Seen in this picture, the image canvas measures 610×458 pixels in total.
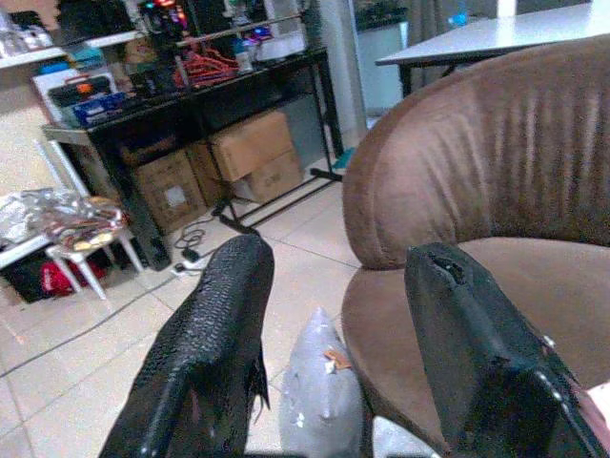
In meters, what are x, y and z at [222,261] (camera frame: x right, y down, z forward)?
(-0.018, 0.007, 0.081)

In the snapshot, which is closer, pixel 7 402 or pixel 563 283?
pixel 563 283

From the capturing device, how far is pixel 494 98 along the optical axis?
0.814 m

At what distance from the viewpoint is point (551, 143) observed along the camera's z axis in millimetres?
768

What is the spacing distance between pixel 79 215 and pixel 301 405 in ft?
4.572

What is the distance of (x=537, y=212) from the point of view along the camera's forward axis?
2.660ft

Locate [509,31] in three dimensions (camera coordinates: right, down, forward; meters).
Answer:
(0.592, -0.574, 1.134)

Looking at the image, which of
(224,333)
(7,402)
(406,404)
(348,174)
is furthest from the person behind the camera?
(7,402)

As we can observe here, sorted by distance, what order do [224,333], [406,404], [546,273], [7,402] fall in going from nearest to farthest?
1. [224,333]
2. [406,404]
3. [546,273]
4. [7,402]

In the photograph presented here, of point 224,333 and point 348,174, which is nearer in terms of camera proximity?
point 224,333

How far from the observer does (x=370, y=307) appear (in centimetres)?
75.8

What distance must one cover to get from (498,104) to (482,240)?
295 millimetres

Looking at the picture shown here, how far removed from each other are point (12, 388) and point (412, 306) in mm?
1783

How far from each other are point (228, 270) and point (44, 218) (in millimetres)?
1923

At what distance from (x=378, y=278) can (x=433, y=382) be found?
765 millimetres

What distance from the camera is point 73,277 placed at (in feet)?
5.978

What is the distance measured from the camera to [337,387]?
633 mm

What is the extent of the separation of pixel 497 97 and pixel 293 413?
746mm

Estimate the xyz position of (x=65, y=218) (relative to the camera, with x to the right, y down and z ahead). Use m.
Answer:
(-1.010, -0.037, 1.599)

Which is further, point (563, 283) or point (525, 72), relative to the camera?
point (525, 72)

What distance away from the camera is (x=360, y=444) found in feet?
2.135

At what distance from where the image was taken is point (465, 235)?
2.881 ft

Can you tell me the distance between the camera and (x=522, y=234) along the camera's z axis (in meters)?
0.847
